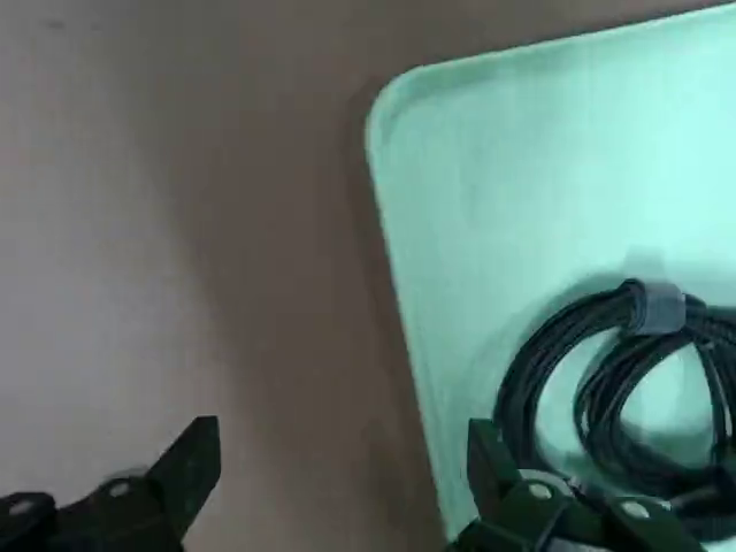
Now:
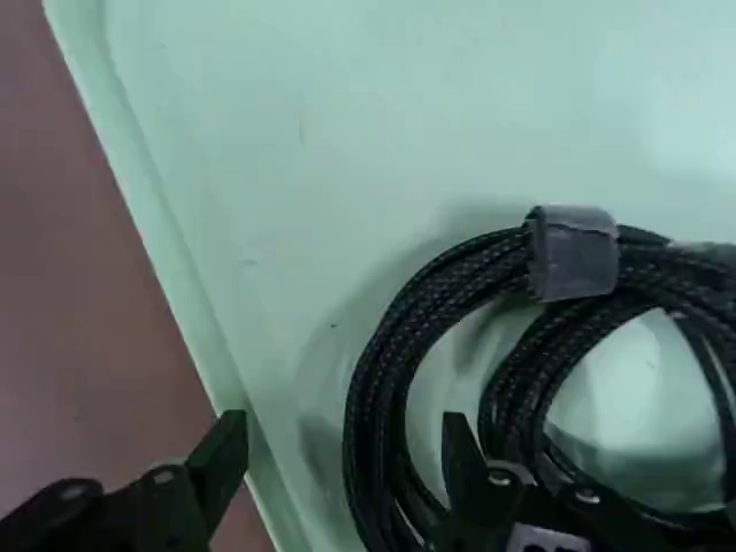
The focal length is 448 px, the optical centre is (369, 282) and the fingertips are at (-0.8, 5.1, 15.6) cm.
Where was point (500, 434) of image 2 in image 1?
[593, 421]
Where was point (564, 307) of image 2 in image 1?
[642, 339]
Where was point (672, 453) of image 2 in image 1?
[684, 431]
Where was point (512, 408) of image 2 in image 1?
[601, 403]
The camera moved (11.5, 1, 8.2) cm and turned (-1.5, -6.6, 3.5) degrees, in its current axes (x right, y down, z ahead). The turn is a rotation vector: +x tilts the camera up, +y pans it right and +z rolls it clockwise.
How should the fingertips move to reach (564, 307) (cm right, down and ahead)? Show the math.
In image 1: (642, 339)
Lens distortion: small
Corrected for the turn = (642, 339) rotated by (1.5, 6.6, -3.5) degrees = (721, 312)
Disparity in x = 721 - 564 = 157 px
Pixels from centre = 721 - 369 = 352 px
Depth = (focal length · move right - pixels from centre · move ahead) / disparity = (448 · 11.5 - 352 · 8.2) / 157 = (5152 - 2886.4) / 157 = 2265.6 / 157 = 14.4 cm
Right of the camera = (x - centre x) · depth / focal length = (564 - 369) · 14.4 / 448 = 6.3 cm
Down from the camera = (y - centre y) · depth / focal length = (307 - 282) · 14.4 / 448 = 0.8 cm
From the fingertips = (right, down, depth) - fingertips = (6.3, 0.8, 14.4) - (-0.8, 5.1, 15.6) = (7.1, -4.3, -1.2) cm
If I closed now, would that point be between the fingertips? no
